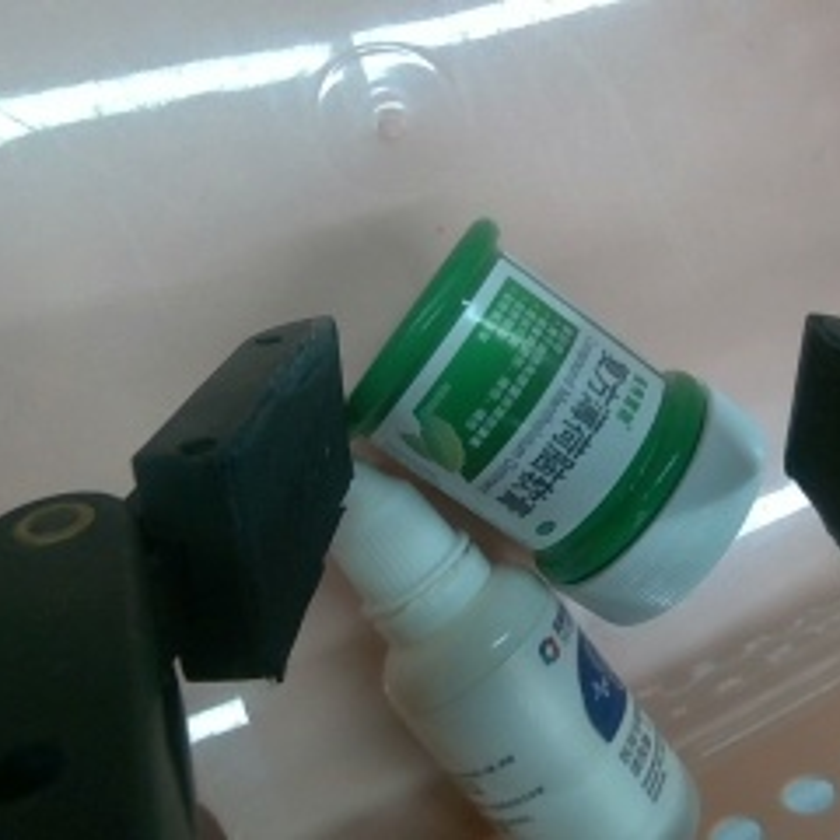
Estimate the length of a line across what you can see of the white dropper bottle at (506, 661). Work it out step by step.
Real size ~ 3.0 cm
Opposite edges: (410, 732), (571, 613)
Size in pixels = sqrt((571 - 410)**2 + (732 - 613)**2) = 200 px
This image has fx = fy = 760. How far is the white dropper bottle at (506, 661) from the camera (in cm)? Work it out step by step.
Distance from the camera = focal length * real size / size in pixels = 760 * 3.0 / 200 = 11.4 cm
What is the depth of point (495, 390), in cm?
10.0
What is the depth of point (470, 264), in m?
0.101
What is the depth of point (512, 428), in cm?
10.1
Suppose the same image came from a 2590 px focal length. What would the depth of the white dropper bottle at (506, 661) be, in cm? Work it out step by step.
Distance from the camera = focal length * real size / size in pixels = 2590 * 3.0 / 200 = 38.9 cm
